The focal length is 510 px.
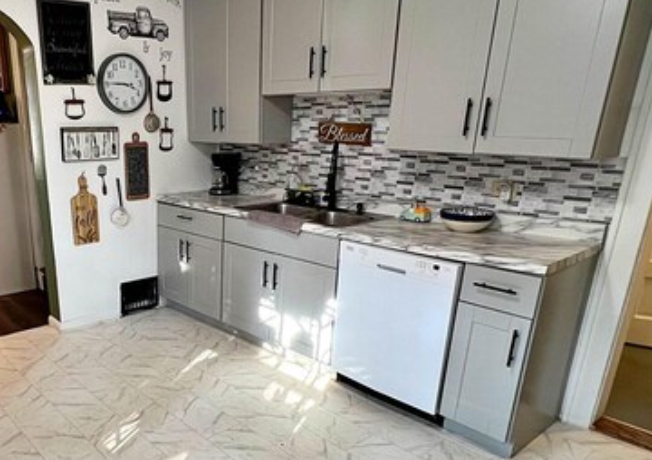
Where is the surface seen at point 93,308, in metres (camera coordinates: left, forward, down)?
(1.69, 3.43, 0.57)

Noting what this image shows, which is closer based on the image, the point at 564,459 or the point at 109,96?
the point at 564,459

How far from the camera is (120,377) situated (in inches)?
108

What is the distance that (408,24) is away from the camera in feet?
8.73

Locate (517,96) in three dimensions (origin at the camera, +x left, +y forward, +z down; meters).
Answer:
(-0.79, 2.41, -0.56)

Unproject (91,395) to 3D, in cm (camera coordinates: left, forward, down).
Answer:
(127, 253, 90)

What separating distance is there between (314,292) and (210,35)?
1.93 meters

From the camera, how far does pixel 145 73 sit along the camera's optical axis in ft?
11.5

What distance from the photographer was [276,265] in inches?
121

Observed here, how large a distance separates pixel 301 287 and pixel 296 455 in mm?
1006

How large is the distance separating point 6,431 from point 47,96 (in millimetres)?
2016

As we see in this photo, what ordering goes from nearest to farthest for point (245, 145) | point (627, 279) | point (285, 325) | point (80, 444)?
1. point (80, 444)
2. point (627, 279)
3. point (285, 325)
4. point (245, 145)

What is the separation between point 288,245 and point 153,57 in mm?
1732

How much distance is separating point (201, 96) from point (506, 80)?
2.09 metres

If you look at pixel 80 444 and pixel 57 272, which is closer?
pixel 80 444

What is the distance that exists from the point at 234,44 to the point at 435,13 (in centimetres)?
138

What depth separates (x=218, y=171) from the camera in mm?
3932

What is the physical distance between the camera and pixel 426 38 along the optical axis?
2620 mm

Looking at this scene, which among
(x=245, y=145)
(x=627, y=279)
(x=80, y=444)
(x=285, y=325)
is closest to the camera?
(x=80, y=444)

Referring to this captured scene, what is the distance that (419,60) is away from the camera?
2.65 m

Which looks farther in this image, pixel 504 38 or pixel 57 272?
pixel 57 272

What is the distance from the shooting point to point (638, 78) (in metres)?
2.45

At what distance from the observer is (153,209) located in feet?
12.1
